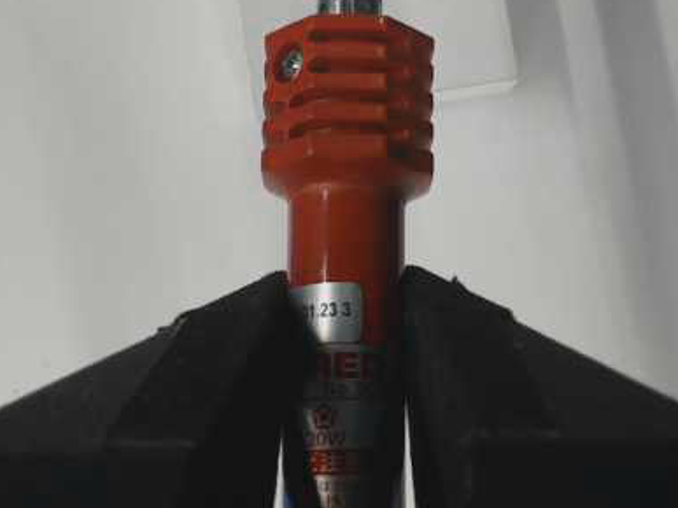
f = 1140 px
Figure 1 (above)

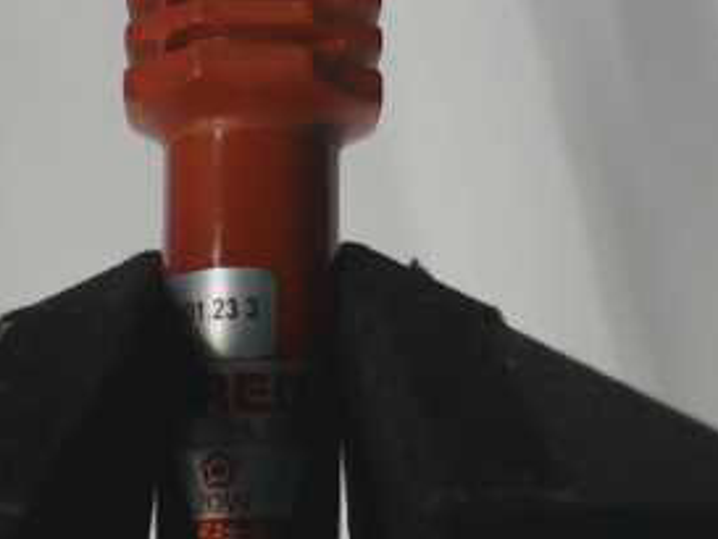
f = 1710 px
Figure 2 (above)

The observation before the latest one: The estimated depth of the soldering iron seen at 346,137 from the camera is 0.150m.
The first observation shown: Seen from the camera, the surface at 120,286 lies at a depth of 0.260m.
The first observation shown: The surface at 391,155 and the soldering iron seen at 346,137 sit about 0.006m from each other.
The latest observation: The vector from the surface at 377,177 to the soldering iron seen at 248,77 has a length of 0.093m.
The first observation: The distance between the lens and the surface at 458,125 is 0.257m.
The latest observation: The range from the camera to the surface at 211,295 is 0.149m.
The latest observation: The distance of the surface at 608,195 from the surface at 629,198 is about 0.003m.
